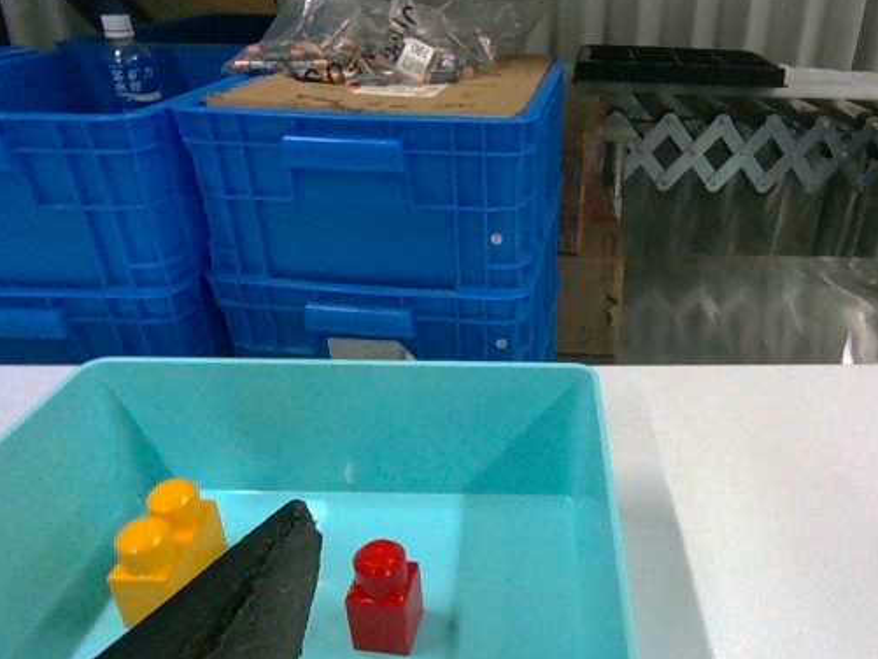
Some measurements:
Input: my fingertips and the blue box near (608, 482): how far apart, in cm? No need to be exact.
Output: Roughly 24 cm
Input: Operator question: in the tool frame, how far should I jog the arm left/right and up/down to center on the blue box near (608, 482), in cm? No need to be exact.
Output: Right by 2 cm, then down by 16 cm
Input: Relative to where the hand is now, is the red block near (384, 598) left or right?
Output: Left
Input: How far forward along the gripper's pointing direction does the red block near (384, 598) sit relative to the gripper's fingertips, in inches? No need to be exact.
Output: Roughly 6 in
